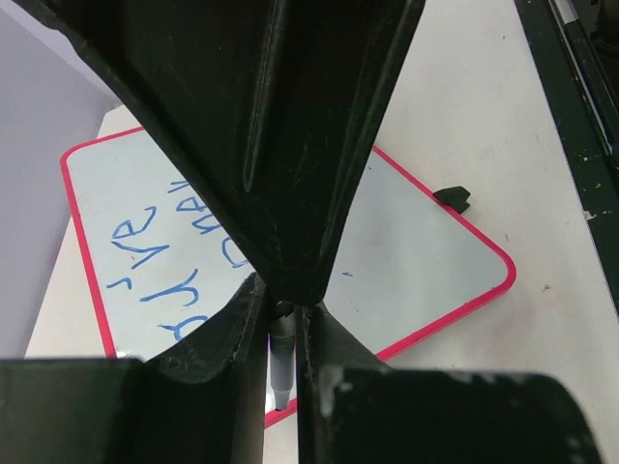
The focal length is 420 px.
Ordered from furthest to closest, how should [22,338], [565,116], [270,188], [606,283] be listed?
1. [22,338]
2. [565,116]
3. [606,283]
4. [270,188]

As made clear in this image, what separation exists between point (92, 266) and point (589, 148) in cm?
40.3

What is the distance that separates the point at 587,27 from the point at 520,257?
23.0cm

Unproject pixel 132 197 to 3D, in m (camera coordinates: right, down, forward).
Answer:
(-0.156, -0.030, 0.364)

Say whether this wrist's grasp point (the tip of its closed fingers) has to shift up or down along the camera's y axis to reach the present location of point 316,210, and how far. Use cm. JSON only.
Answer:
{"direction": "up", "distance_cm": 2.4}

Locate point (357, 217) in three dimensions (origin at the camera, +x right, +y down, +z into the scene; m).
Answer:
(0.039, -0.012, 0.344)

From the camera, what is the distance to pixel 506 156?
0.374 metres

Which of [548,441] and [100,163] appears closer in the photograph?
[548,441]

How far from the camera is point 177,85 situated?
8.1 cm

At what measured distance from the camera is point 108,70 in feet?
0.250

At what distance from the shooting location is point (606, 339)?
0.926 feet

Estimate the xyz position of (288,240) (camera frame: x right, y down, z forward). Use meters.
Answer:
(-0.005, 0.002, 0.102)

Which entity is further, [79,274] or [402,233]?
[79,274]

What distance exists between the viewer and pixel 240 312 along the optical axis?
0.340ft

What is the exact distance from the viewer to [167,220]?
34.3 cm

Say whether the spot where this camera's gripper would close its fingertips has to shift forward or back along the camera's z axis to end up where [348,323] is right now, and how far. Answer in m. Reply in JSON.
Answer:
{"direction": "forward", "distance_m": 0.125}

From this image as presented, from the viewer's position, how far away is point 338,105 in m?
0.082

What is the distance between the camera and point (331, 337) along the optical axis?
0.088 metres

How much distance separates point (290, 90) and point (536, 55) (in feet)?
1.367

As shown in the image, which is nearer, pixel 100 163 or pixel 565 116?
pixel 565 116

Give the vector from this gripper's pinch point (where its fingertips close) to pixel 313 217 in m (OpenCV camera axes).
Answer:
(0.010, -0.022, -0.051)

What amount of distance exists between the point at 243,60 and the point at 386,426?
0.069m

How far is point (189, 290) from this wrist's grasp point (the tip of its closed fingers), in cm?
16.5

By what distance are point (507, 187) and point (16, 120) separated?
73.4cm

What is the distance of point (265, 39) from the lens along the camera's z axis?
0.246ft

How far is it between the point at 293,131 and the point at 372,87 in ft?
0.060

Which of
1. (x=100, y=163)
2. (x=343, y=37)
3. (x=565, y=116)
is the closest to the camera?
(x=343, y=37)
